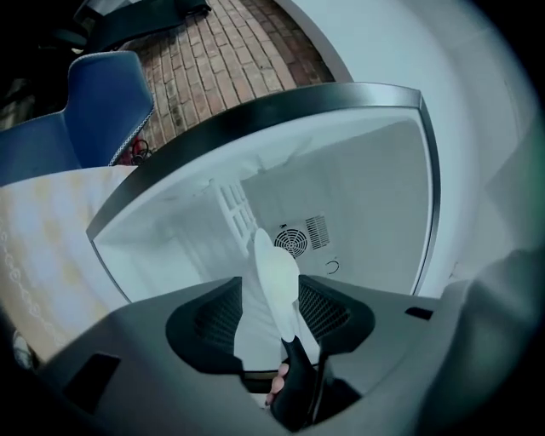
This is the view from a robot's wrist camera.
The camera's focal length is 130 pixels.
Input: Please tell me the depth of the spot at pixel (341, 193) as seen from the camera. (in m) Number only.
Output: 0.276
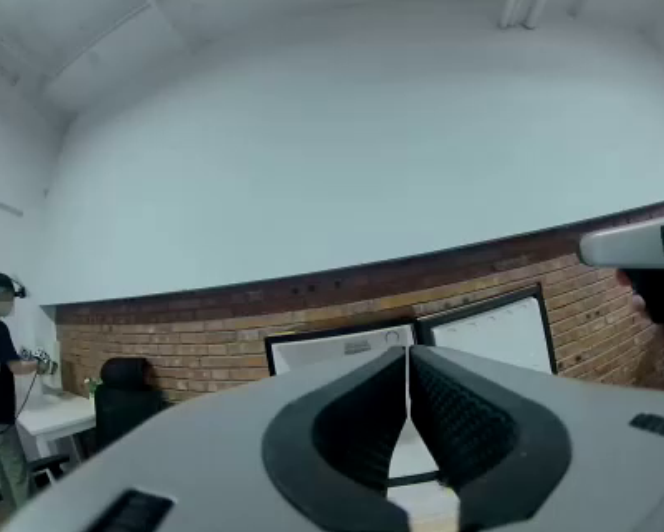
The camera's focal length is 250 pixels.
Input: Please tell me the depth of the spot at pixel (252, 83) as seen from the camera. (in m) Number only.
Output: 1.164
